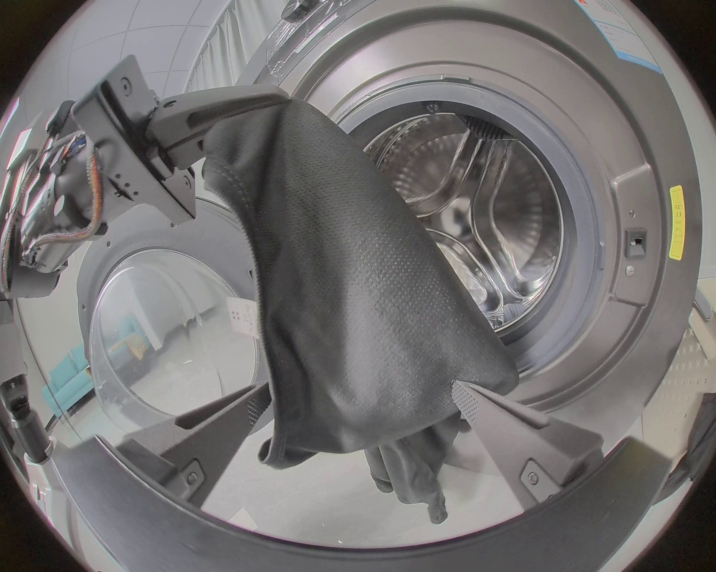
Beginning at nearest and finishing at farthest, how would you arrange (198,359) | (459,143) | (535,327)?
(535,327)
(198,359)
(459,143)

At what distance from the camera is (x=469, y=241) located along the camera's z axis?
1.286 feet

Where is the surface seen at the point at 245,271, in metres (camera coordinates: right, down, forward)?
(-0.162, -0.021, 0.254)

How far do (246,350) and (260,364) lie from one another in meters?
0.03

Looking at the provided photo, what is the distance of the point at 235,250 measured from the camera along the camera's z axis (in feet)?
0.80

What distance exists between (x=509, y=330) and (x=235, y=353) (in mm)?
399

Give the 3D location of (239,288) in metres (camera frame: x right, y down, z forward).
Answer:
(-0.172, 0.004, 0.255)

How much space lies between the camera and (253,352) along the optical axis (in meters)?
0.28

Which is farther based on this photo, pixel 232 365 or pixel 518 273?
pixel 518 273

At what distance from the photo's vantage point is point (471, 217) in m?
0.37

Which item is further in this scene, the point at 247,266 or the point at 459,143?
the point at 459,143

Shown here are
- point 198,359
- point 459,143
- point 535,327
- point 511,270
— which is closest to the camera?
point 535,327

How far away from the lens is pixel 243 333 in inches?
10.44

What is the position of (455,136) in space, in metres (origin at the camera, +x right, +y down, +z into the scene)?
(0.207, -0.319, 0.324)

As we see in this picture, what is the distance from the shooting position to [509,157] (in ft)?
0.92

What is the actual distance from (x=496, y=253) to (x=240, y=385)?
56.8 centimetres

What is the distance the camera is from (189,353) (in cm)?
23.9

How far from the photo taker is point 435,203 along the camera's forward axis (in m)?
0.40

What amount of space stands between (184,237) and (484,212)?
1.747 feet

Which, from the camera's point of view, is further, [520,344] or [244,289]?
[244,289]

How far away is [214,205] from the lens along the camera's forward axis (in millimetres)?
224

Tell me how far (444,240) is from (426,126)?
0.887 ft

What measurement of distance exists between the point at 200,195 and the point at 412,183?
1.407 feet
